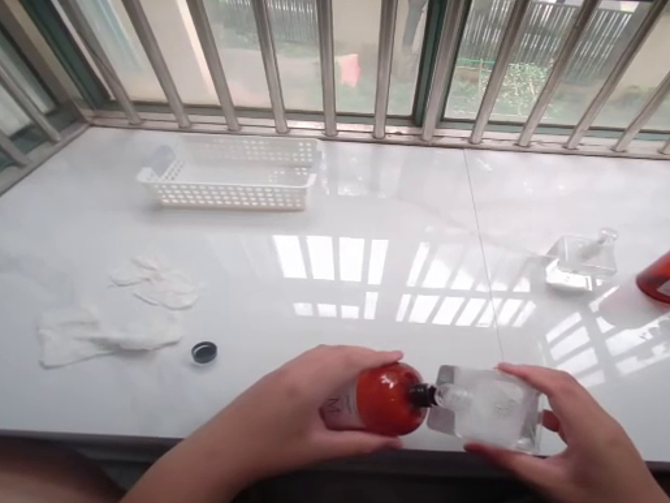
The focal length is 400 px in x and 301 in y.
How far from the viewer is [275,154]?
711mm

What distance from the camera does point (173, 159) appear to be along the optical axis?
0.706 metres

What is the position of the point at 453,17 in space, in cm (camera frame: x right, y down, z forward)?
(17.9, -46.5, 54.9)

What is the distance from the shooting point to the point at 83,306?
551 mm

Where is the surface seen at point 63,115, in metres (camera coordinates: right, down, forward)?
(-0.537, -0.363, 0.844)

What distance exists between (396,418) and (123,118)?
88.7cm

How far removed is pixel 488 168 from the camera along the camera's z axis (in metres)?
0.769

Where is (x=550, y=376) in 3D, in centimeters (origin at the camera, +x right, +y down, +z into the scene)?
(17.5, 13.1, 31.6)

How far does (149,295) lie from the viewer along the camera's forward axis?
1.842 feet

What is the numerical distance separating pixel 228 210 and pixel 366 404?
461 millimetres

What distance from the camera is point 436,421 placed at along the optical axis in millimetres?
355

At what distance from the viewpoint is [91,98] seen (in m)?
0.874

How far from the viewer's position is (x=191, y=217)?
2.372 ft

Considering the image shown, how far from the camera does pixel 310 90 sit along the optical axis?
3913 millimetres
